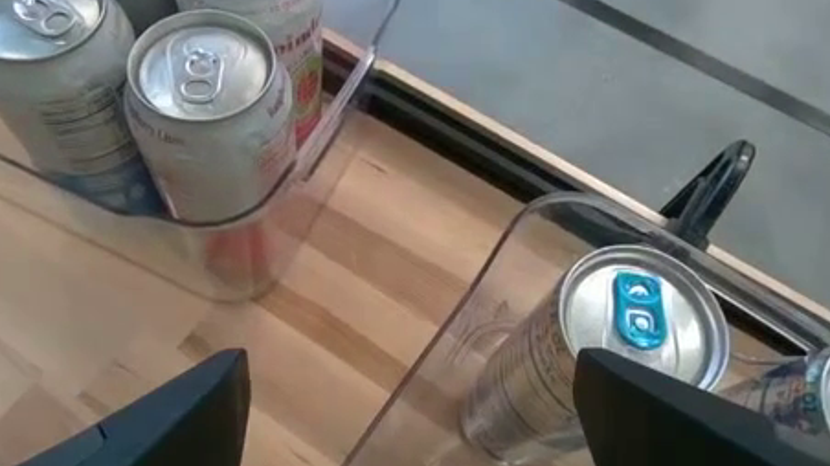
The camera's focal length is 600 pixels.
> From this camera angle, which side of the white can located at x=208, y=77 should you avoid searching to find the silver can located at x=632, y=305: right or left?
Left.
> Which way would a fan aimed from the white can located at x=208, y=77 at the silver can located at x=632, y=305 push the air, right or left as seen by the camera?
Right.
